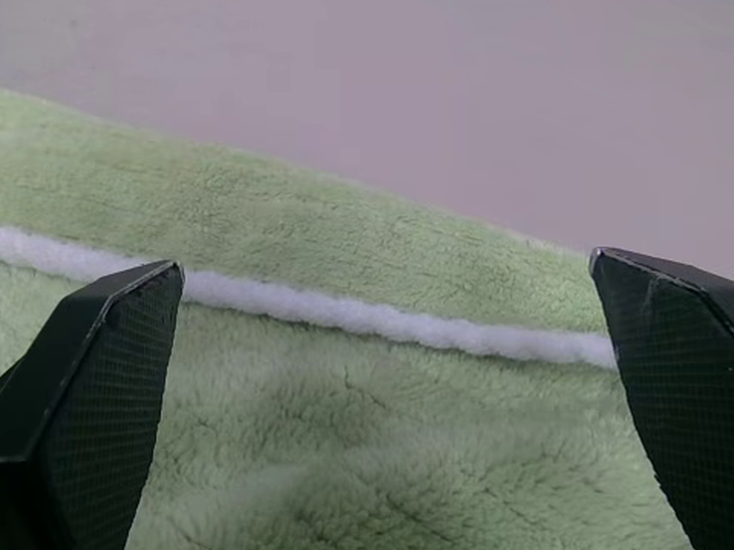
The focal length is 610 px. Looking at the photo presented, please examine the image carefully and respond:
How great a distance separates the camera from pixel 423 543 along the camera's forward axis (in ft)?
0.368

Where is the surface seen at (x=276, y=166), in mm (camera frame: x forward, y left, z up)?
(177, 27, 32)

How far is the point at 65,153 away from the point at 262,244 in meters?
0.070

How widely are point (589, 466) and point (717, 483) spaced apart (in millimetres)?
51

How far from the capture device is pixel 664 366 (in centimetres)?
8.4

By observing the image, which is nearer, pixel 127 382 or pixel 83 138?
pixel 127 382

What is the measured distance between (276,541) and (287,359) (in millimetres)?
42

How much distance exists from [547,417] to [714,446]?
0.057m

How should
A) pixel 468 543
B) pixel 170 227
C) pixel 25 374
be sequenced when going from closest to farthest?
pixel 25 374 < pixel 468 543 < pixel 170 227

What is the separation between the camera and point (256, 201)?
166 millimetres

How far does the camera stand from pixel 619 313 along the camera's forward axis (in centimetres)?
9.6

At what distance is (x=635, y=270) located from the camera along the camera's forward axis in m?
0.091

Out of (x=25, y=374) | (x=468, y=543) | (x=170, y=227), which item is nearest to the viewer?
(x=25, y=374)

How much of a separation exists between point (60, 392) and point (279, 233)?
102mm

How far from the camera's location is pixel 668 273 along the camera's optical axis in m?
0.084

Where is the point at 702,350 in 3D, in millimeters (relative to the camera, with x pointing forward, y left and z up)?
(76, -41, -9)

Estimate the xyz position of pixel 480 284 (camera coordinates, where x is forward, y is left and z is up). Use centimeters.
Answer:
(15.3, -2.8, -0.2)

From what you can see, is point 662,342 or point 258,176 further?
point 258,176

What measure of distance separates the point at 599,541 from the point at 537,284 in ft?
0.199

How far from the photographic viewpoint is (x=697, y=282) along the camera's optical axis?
0.263 ft

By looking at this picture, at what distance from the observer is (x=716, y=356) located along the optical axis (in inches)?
2.89

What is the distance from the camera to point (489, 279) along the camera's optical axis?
154 millimetres
